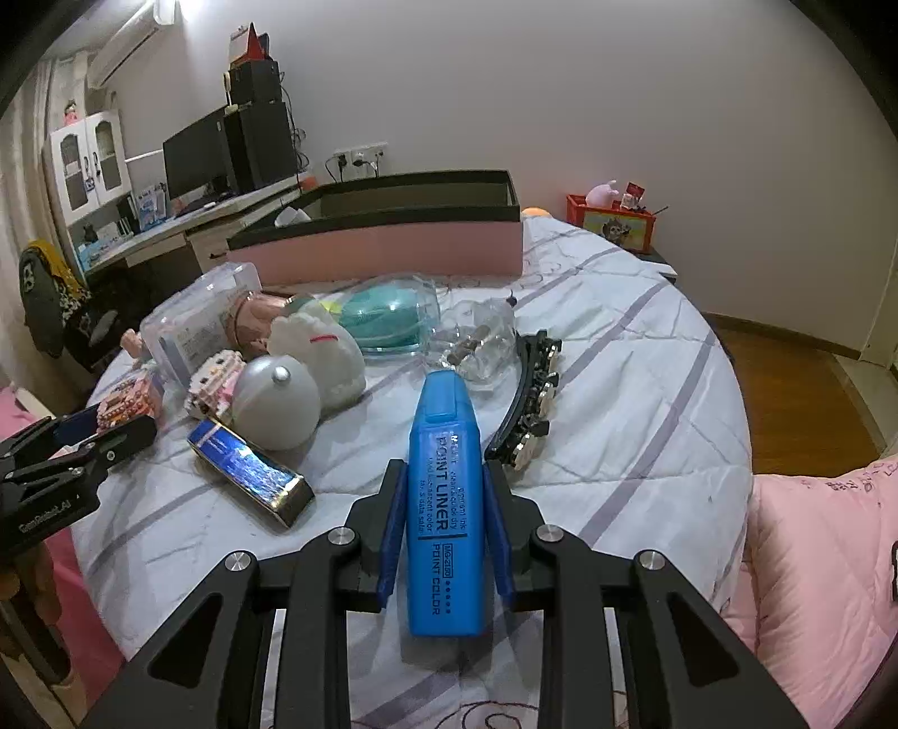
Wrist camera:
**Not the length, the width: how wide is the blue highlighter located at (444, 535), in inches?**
About 0.8 in, judging by the image.

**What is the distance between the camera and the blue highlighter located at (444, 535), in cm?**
8.8 cm from the camera.

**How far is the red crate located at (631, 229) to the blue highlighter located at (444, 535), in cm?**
That's roughly 134.1 cm.

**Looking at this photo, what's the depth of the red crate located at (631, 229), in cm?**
Its depth is about 105.0 cm.

